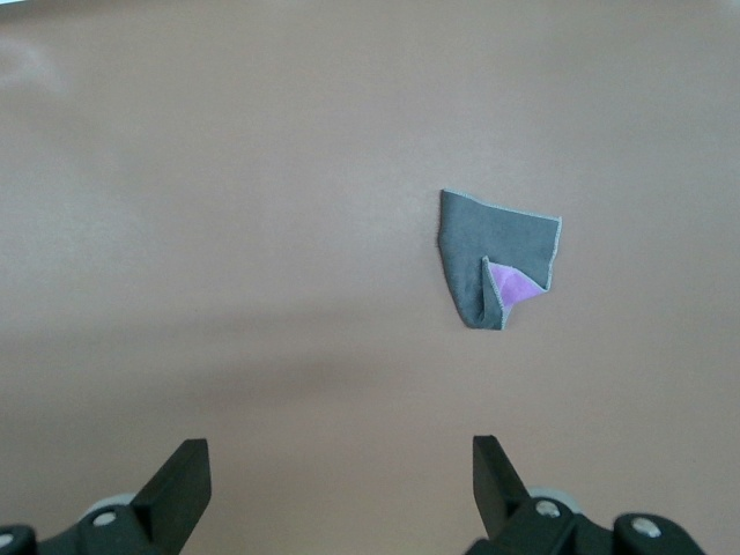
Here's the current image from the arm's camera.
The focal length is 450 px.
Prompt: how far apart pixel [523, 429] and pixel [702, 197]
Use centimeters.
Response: Roughly 44 cm in a straight line.

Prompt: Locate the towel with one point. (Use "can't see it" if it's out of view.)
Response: [491, 258]

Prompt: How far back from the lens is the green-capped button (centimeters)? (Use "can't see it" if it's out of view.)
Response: can't see it

